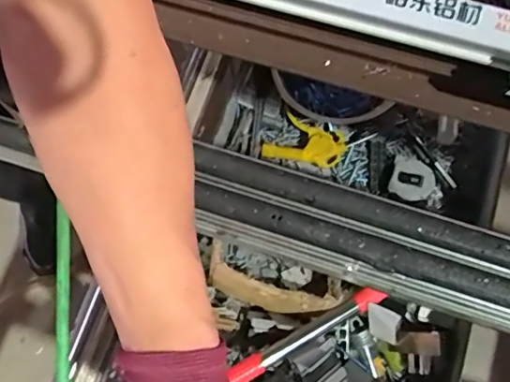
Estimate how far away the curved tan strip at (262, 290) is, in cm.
68.2
